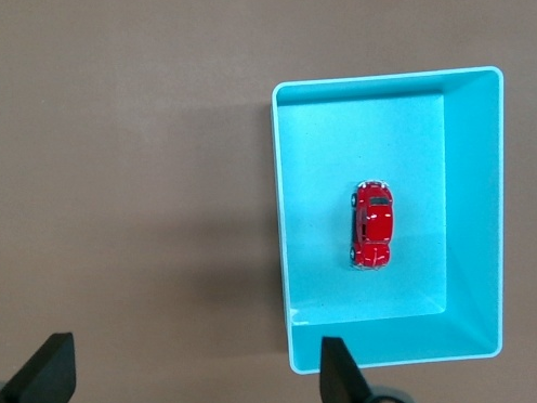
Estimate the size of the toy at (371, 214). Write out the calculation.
Real size ≈ 11.1 cm
Edges: (370, 268), (372, 180)
Apparent size = √((372 − 370)² + (268 − 180)²) = 88 px
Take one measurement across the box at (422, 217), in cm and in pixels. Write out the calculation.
Real size ≈ 25.0 cm
Edges: (280, 227), (502, 212)
Apparent size = √((502 − 280)² + (227 − 212)²) = 223 px
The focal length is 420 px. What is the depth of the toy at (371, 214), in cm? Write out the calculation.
Distance from the camera = focal length × real size ÷ apparent size = 420 × 11.1 ÷ 88 = 53.0 cm
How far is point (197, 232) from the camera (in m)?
0.546
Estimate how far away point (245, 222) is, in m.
0.545
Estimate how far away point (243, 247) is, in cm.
54.9
